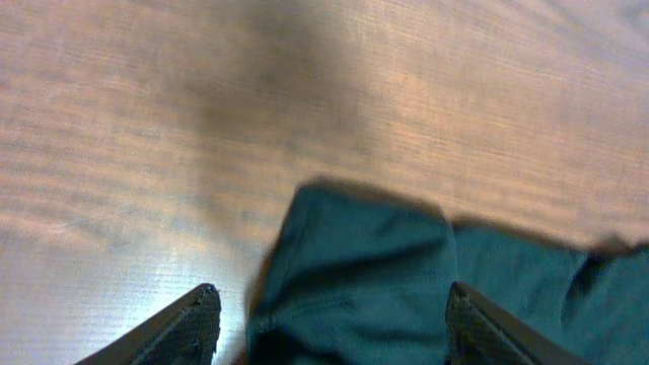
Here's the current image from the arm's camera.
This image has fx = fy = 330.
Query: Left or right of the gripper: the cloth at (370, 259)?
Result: Right.
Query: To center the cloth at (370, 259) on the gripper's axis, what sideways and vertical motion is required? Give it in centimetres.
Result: 2.9 centimetres right; 6.8 centimetres down.
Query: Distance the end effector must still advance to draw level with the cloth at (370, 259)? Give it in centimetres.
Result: About 10.3 centimetres.
